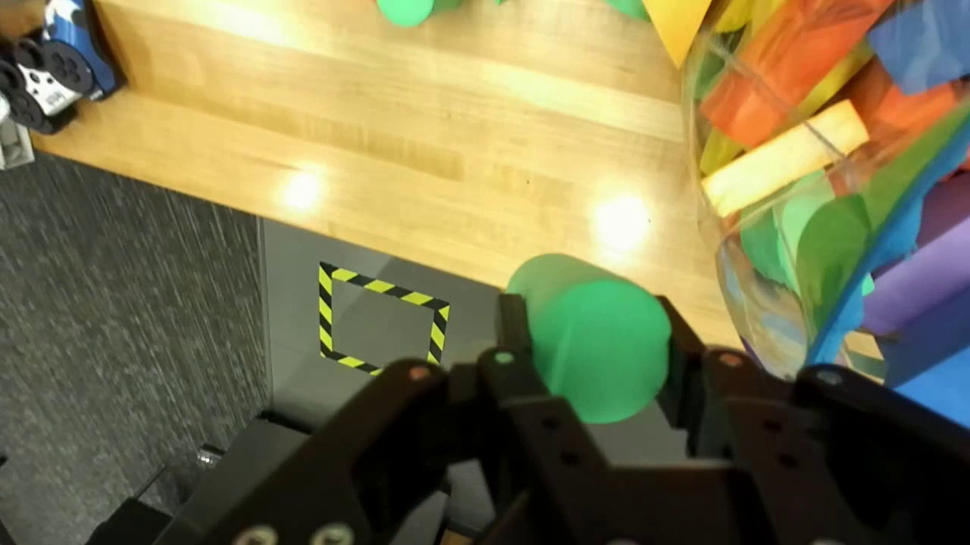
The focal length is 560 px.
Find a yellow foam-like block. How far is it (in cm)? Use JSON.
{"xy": [793, 154], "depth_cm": 26.6}
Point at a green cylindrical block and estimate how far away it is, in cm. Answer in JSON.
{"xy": [597, 319], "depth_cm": 14.6}
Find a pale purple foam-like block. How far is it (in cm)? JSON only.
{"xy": [927, 277], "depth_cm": 29.4}
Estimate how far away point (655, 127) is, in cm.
41.3
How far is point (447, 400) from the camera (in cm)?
11.6
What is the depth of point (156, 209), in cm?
193.1
